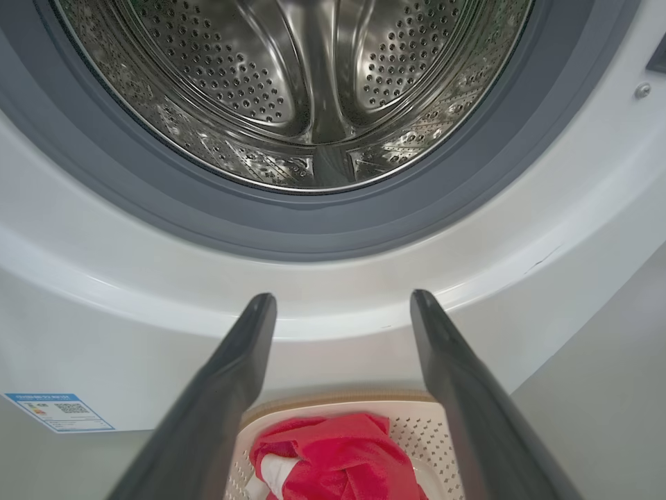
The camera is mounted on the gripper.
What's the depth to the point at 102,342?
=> Relative to the camera, the point at 102,342 sits at a depth of 29.6 centimetres.
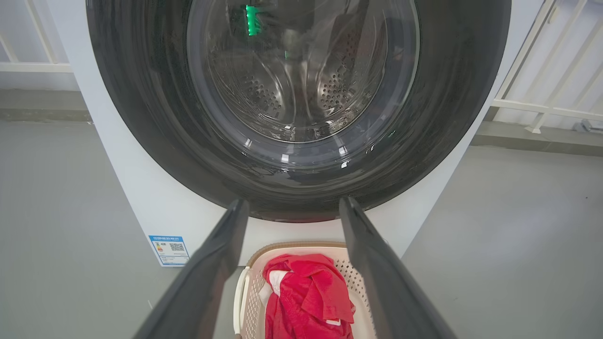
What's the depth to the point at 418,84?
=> Relative to the camera, the point at 418,84 sits at a depth of 34.8 centimetres.
